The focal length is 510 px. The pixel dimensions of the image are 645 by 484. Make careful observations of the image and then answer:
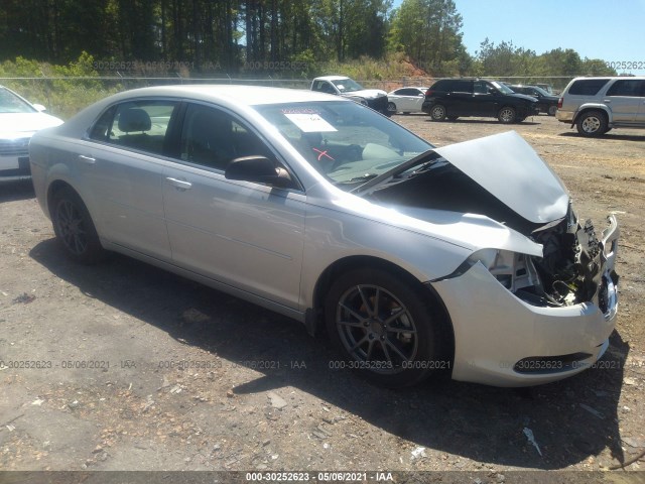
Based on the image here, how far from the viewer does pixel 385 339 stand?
2.91 m

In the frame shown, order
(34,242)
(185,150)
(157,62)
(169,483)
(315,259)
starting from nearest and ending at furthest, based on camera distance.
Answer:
(169,483), (315,259), (185,150), (34,242), (157,62)

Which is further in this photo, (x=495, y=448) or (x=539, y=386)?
(x=539, y=386)

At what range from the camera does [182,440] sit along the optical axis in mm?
2604

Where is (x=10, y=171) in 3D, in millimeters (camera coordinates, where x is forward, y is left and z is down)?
(7164, 4383, -984)

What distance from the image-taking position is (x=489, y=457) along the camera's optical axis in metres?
2.49

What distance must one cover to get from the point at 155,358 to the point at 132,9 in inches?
2269

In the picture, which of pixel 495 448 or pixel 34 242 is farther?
pixel 34 242

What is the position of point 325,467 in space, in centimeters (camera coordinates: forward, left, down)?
(243, -1, 107)

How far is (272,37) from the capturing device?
2206 inches

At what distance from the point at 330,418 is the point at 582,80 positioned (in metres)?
17.0

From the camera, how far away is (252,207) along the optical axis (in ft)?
10.7

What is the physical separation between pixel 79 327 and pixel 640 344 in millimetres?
3996

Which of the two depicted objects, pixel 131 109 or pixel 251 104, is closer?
pixel 251 104

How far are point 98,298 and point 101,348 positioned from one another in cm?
85

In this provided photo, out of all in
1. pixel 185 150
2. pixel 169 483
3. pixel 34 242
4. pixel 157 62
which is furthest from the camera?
pixel 157 62

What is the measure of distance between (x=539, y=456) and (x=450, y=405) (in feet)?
1.73

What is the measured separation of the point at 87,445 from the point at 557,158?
1129 cm

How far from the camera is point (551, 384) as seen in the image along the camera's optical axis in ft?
10.1

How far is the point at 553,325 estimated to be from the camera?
253 cm

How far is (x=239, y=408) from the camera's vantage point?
285 centimetres

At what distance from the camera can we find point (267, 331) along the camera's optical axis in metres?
3.71

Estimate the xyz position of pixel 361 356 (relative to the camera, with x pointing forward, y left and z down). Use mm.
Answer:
(3082, -235, 692)
